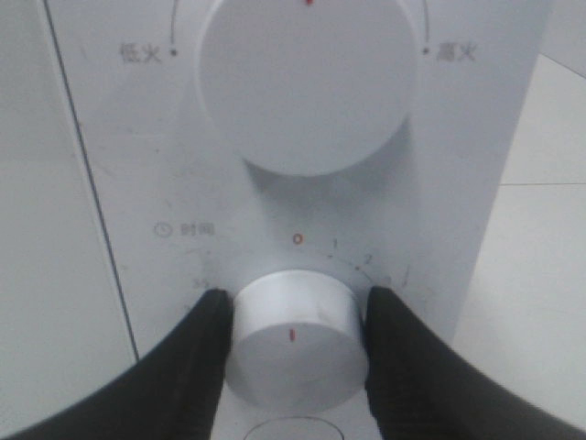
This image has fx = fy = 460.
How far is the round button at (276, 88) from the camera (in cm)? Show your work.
Real span ~ 3.6 cm
Edge pixels: (198, 88), (414, 88)
Apparent span = 414 - 198 = 216 px
Distance from the camera = focal length * real span / apparent span = 460 * 3.6 / 216 = 7.7 cm
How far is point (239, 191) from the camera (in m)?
0.105
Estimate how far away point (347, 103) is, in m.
0.078
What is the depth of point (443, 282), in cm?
12.3
